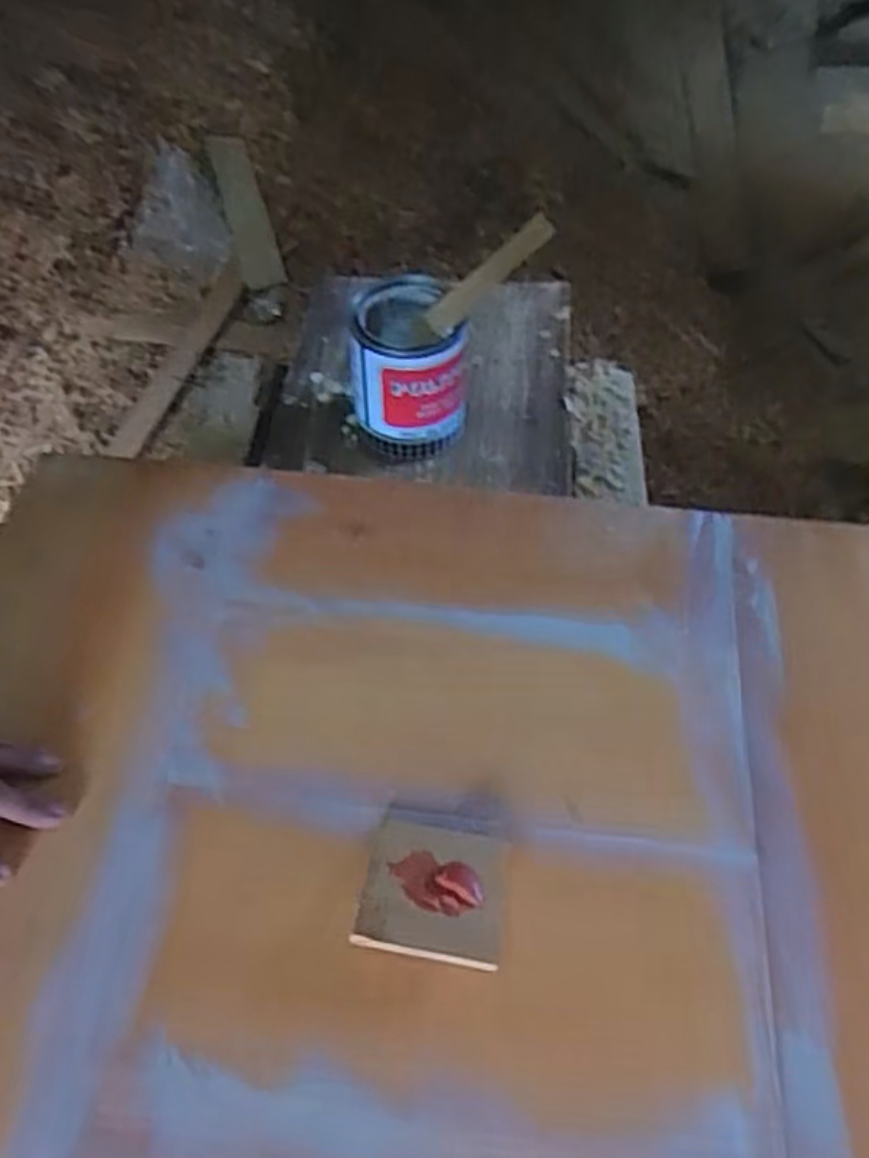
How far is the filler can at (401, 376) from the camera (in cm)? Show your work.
Endpoints: (408, 275), (408, 456)
Real size ≈ 16.9 cm
Apparent size = 456 − 275 = 181 px
Focal length ≈ 890 px
Distance from the camera = focal length × real size / apparent size = 890 × 16.9 / 181 = 83.1 cm
